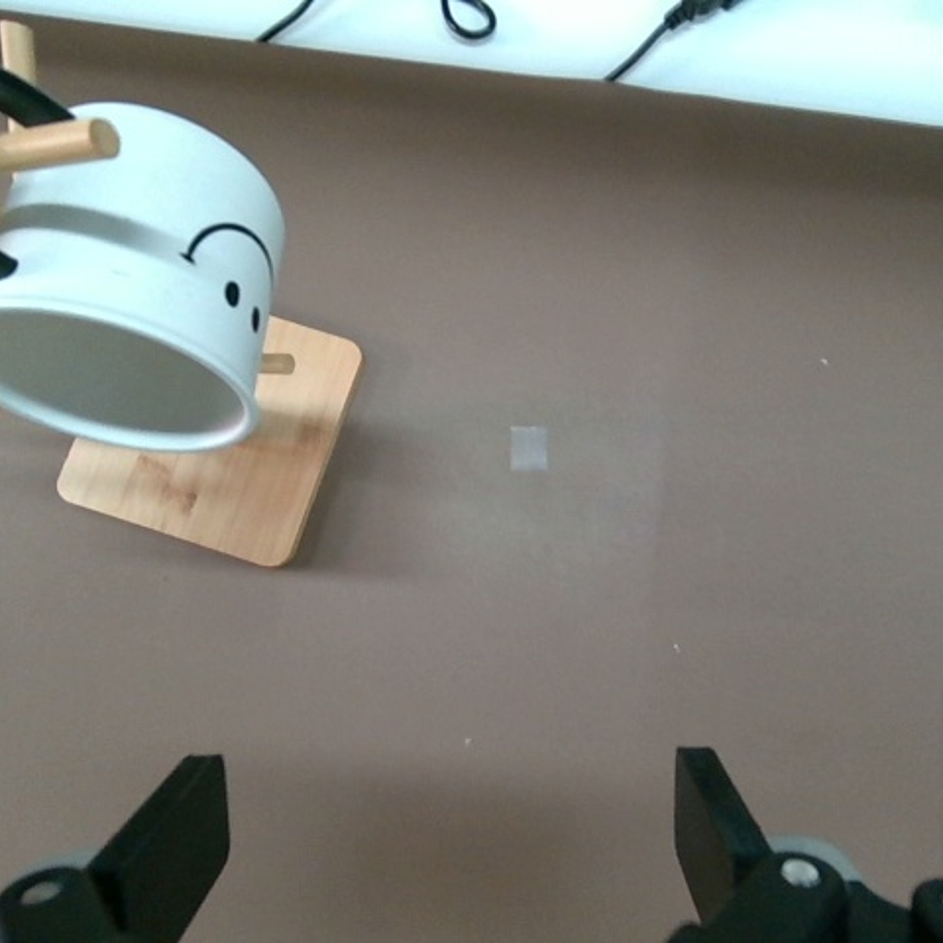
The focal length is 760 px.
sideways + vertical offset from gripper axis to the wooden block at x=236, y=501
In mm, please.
Needs 163 mm left and 19 mm up to point at the wooden block at x=236, y=501.
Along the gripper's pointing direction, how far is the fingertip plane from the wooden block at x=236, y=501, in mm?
Looks like 332 mm.
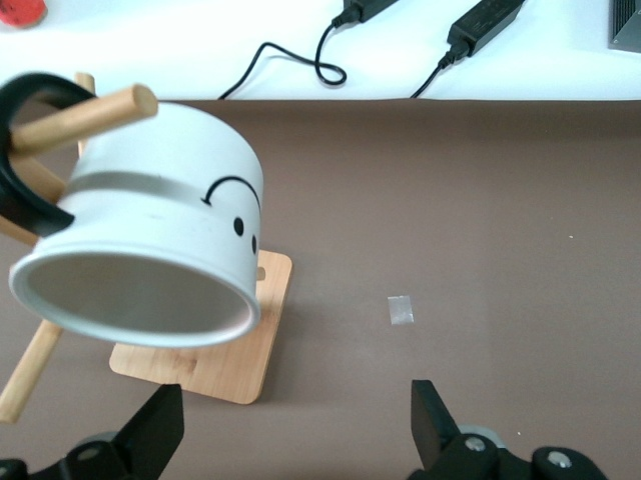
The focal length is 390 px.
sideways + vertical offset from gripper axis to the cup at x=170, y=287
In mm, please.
Needs 64 mm left and 39 mm up to point at the cup at x=170, y=287.
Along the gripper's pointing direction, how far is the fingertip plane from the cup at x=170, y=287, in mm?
Looks like 28 mm.
